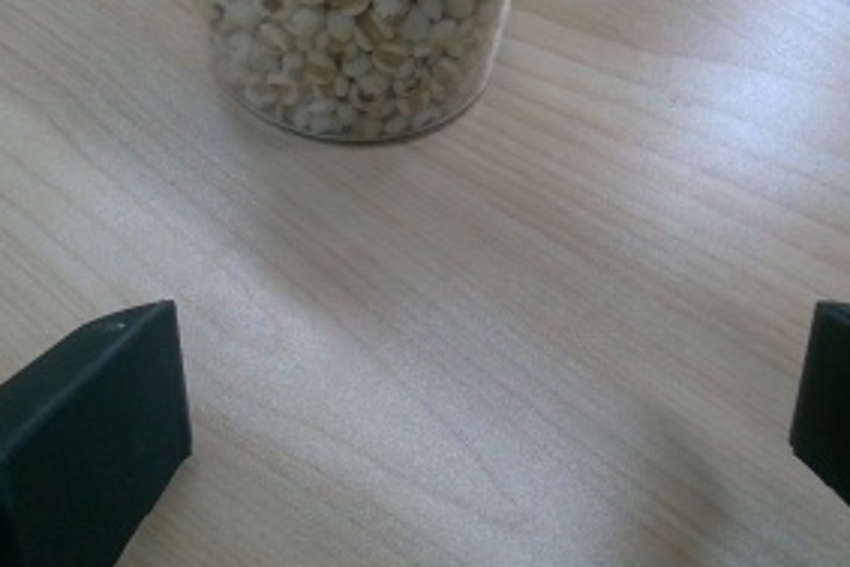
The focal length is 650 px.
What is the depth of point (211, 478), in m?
0.101
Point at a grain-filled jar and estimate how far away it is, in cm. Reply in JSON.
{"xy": [352, 7], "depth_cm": 10.9}
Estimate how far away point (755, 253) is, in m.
0.137
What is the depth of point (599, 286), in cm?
12.8
